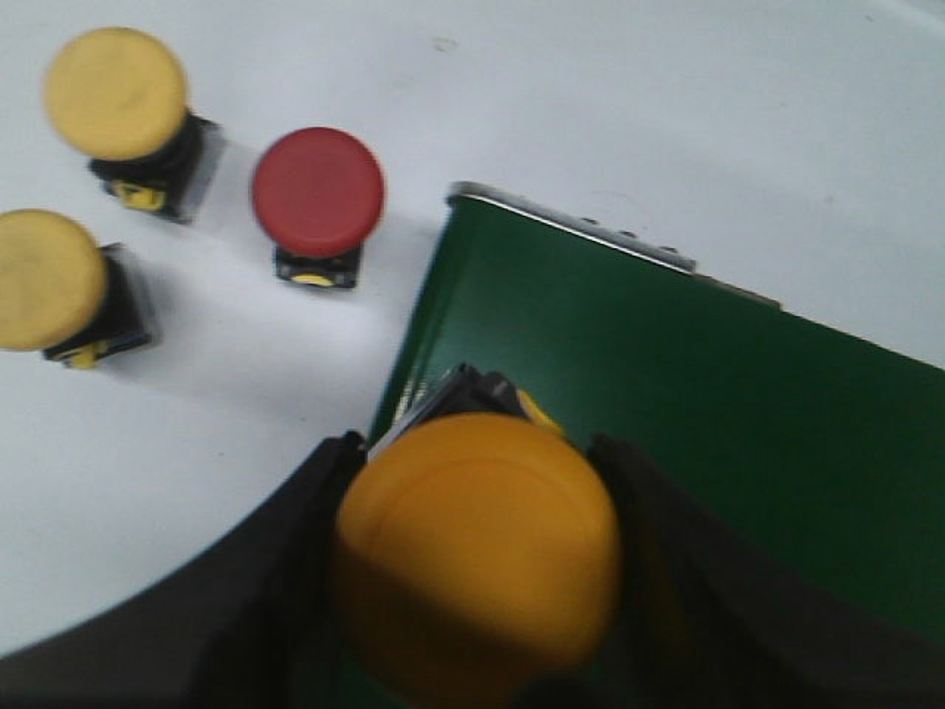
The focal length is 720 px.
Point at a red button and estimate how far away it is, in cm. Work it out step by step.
Location: (316, 180)
Edge pixels: (251, 192), (383, 192)
Apparent size = 383 - 251 = 132 px
Actual size ≈ 3.7 cm
Distance = focal length · actual size / apparent size = 720 · 3.7 / 132 = 20.2 cm
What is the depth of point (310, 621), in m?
0.093
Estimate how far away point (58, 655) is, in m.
0.064
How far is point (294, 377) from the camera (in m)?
0.274
